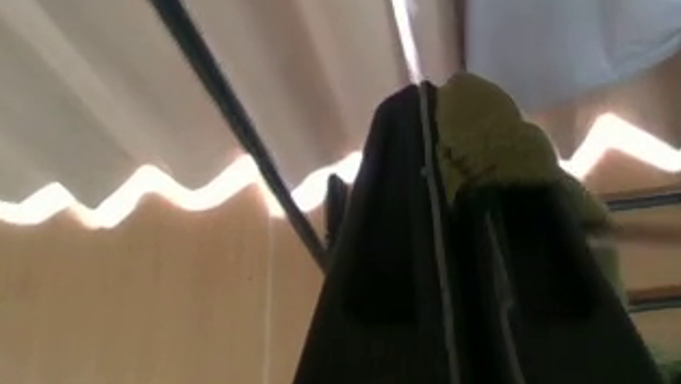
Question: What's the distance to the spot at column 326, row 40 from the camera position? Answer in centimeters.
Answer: Looks like 96.4 centimeters.

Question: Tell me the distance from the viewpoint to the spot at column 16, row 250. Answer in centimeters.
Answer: It's 143.1 centimeters away.

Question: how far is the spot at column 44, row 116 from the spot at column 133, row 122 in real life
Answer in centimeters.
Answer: Straight line: 17.2 centimeters.

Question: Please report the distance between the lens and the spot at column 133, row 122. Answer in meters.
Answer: 1.073 meters, roughly.

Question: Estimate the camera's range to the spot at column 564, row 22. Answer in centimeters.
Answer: About 73.7 centimeters from the camera.

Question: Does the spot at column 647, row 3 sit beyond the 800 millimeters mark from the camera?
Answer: No.

